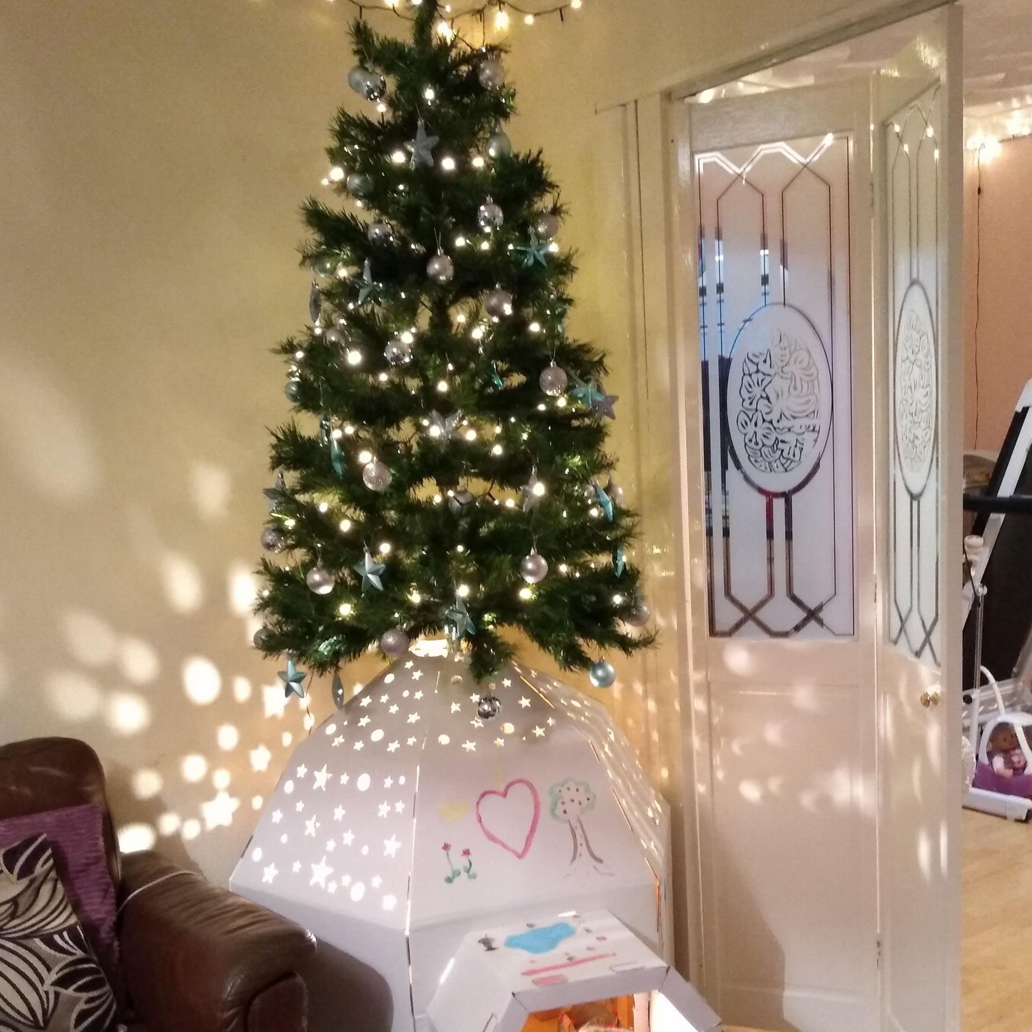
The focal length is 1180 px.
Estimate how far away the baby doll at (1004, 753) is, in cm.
457.8
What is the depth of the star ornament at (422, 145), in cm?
218.9
